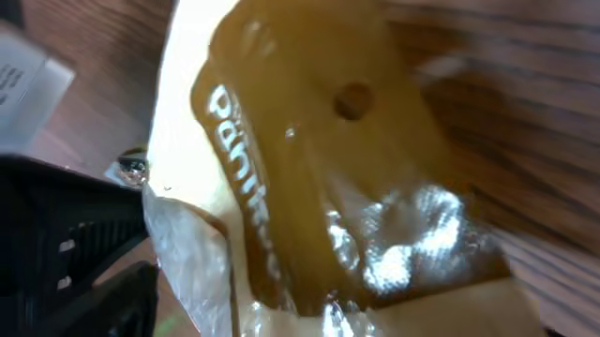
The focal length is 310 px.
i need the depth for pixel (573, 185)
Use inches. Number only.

3.5

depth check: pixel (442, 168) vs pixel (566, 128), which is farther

pixel (442, 168)

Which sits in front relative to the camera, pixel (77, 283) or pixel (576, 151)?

pixel (576, 151)

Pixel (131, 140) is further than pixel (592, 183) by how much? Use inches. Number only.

5.7

